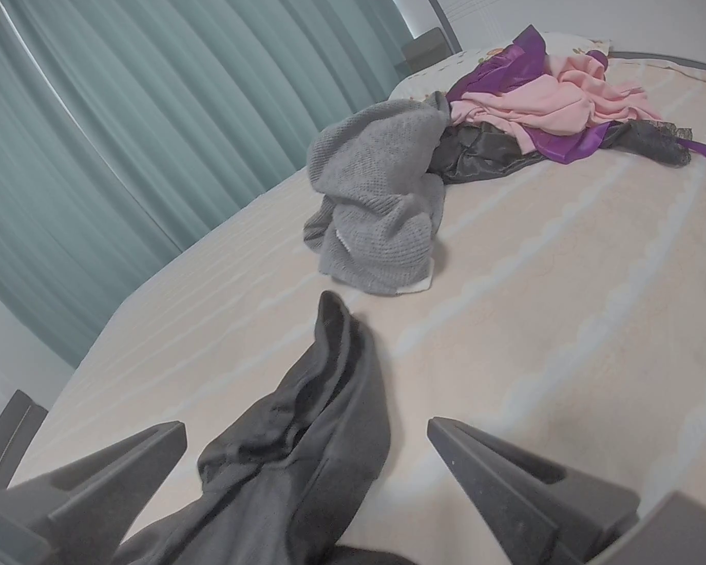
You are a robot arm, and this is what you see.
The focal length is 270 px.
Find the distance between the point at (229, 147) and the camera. Roughly 115cm.
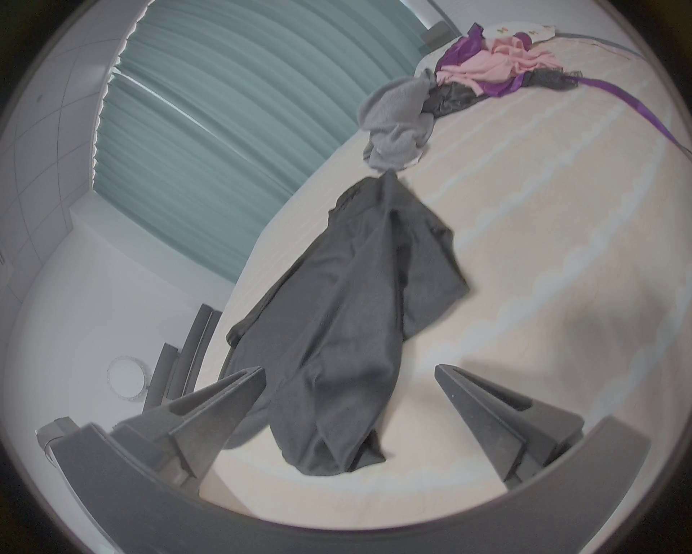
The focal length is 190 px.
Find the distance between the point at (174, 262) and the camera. Roughly 186cm.
